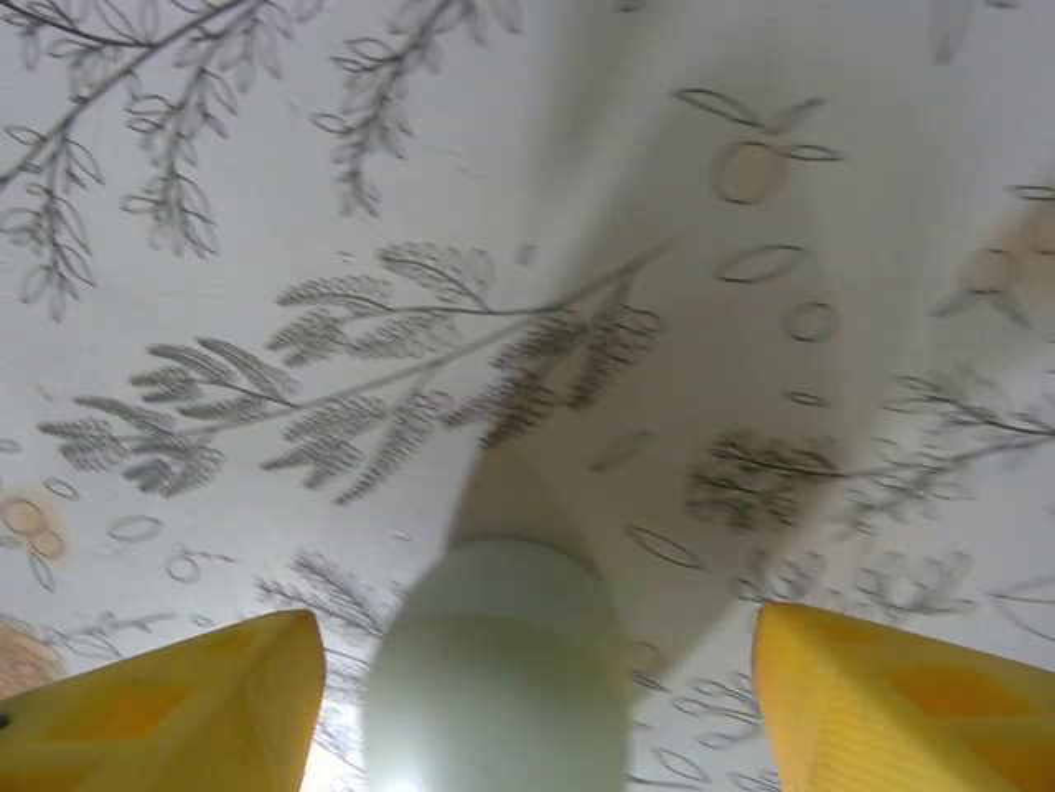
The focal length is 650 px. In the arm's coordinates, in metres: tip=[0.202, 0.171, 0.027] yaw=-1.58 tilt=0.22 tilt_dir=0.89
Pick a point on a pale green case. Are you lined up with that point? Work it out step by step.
Pale green case: at (492, 644)
Going straight down, the gripper lands at: (540, 641)
Error right in the picture ~ -0.005 m
Error up in the picture ~ 0.006 m
Picture right, in the arm's axes = (cos(yaw), sin(yaw)) = (cos(-1.58), sin(-1.58)) = (-0.009, -1.000)
Picture up, in the arm's axes = (-sin(yaw), cos(yaw)) = (1.000, -0.009)
Move = error right * picture right + error up * picture up = -0.005 * (-0.009, -1.000) + 0.006 * (1.000, -0.009) = (0.006, 0.005) m
Target = tip + move = (0.202, 0.171) + (0.006, 0.005) = (0.208, 0.176) m
Distance to move = sqrt(0.006**2 + 0.005**2) = 0.008 m
Lined up (within 0.02 m)? 0.008 < 0.02, so yes
